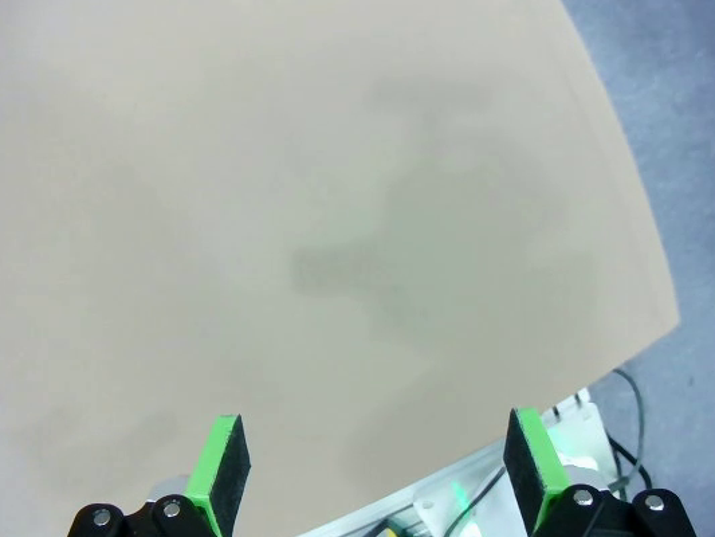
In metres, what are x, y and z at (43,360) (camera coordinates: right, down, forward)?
(-0.250, 0.071, 0.327)

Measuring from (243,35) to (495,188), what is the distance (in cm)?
20.4

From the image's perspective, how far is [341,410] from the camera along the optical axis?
35.1 cm

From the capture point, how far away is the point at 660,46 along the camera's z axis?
1188 millimetres

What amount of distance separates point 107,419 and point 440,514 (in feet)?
1.246

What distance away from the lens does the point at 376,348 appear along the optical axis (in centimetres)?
34.5

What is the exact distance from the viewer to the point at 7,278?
314 mm

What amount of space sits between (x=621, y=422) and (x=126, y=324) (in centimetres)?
151.6

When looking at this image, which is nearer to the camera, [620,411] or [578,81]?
[578,81]

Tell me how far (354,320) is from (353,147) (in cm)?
11.9

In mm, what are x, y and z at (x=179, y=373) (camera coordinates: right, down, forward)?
(-131, 76, 337)

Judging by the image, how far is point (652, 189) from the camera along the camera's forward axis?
4.119 feet

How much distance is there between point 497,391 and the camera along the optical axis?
0.359m

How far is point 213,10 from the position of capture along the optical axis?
29.5 centimetres

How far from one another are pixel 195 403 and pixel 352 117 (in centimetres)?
23.4

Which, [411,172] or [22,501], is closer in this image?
[411,172]

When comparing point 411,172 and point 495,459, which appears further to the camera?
point 495,459

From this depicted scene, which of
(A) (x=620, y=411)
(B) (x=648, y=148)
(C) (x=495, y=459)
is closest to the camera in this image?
(C) (x=495, y=459)

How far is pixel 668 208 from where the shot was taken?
1.268 m

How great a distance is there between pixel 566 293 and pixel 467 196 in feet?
0.359

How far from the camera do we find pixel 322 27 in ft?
0.996

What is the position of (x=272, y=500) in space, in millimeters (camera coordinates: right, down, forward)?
(-69, 186, 361)

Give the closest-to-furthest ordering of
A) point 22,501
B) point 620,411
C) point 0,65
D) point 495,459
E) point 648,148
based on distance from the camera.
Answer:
point 0,65 < point 22,501 < point 495,459 < point 648,148 < point 620,411
